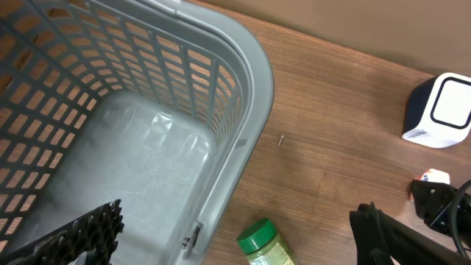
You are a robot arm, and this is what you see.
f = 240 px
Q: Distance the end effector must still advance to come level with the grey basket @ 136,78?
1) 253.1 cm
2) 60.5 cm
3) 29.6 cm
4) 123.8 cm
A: 3) 29.6 cm
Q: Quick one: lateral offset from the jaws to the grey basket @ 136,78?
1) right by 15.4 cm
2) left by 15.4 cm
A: 2) left by 15.4 cm
